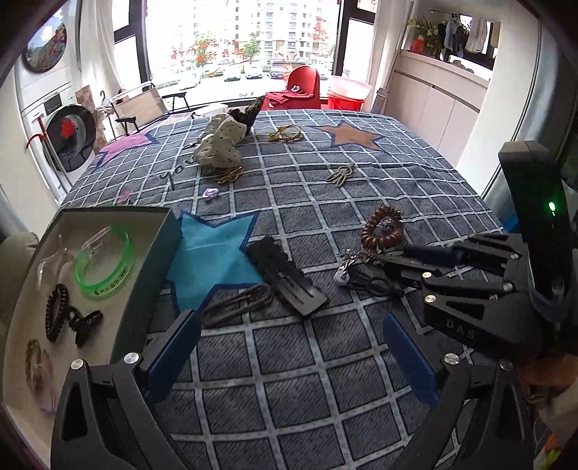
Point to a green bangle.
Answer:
(104,263)

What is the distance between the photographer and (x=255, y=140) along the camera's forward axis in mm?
328

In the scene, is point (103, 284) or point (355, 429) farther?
point (103, 284)

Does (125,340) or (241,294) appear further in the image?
(241,294)

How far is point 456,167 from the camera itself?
113.7 cm

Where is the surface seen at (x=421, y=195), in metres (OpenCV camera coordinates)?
(0.180, -0.072, 0.267)

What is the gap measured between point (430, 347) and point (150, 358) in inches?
4.28

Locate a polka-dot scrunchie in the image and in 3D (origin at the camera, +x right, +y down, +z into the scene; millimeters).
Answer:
(221, 145), at (-88, -128, 250)

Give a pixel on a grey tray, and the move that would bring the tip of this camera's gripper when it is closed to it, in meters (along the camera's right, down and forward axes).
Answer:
(107, 213), offset (-0.199, -0.072, 0.049)

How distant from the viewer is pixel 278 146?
31.7cm

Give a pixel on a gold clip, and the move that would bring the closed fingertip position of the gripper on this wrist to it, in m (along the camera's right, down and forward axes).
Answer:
(340,175), offset (0.063, -0.128, 0.141)

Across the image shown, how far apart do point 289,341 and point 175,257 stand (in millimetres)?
124

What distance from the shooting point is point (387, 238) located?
0.640 ft

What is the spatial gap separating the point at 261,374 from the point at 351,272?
10.9 cm

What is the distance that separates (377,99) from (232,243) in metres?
2.077

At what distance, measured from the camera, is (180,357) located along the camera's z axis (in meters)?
0.081

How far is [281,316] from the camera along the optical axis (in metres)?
0.158

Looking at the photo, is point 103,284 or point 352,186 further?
point 352,186

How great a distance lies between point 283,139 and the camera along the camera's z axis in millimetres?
331

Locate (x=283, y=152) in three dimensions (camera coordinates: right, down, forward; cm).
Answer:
(-1.2, -13.9, 30.6)

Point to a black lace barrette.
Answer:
(284, 278)

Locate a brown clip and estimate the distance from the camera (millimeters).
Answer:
(234, 303), 161 millimeters

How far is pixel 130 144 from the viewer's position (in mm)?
355
